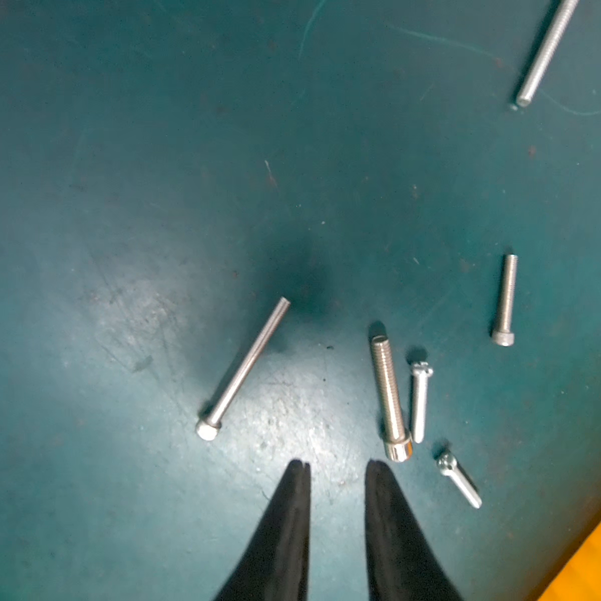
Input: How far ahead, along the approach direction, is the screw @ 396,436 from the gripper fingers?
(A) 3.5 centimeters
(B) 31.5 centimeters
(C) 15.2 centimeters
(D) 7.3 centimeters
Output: A
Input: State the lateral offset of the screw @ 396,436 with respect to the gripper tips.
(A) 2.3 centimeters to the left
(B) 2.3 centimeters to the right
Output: B
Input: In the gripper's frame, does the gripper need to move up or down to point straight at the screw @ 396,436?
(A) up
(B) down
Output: B
